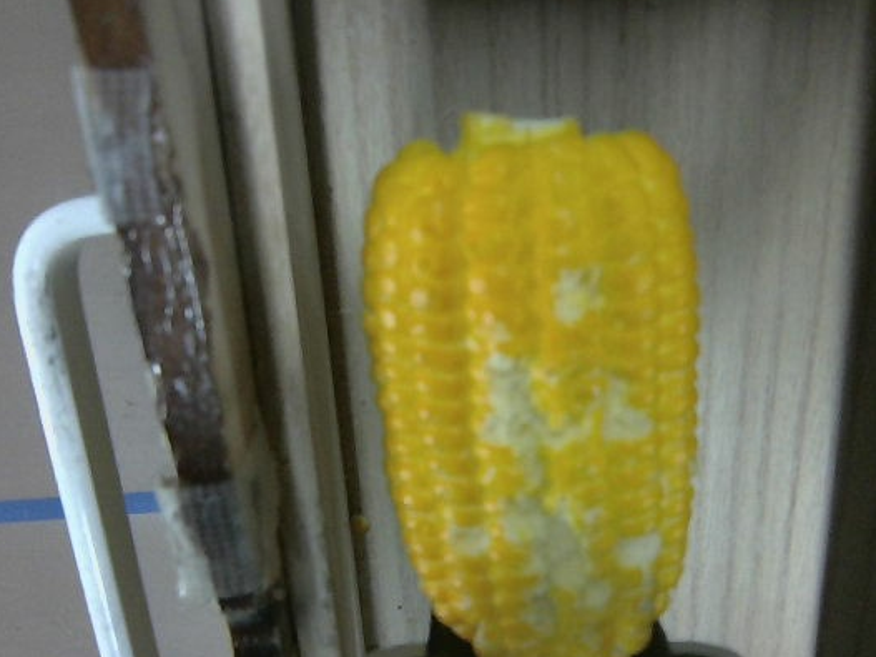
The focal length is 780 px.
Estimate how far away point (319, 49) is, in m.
0.162
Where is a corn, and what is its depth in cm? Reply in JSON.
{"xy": [531, 260], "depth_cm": 10.2}
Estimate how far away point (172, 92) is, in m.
0.106
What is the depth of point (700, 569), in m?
0.230
